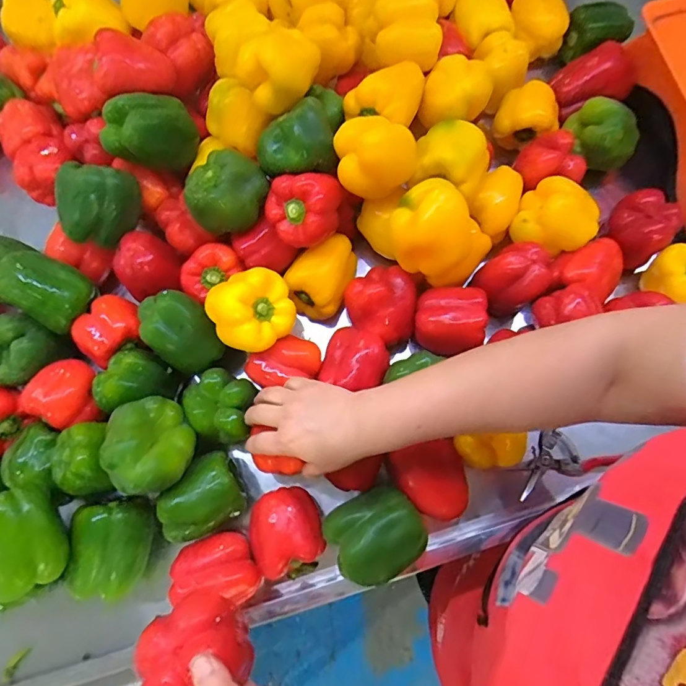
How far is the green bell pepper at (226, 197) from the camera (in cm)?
51.6
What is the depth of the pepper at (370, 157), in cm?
48.6
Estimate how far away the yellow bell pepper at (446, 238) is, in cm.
49.8
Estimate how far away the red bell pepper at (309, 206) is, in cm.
51.6
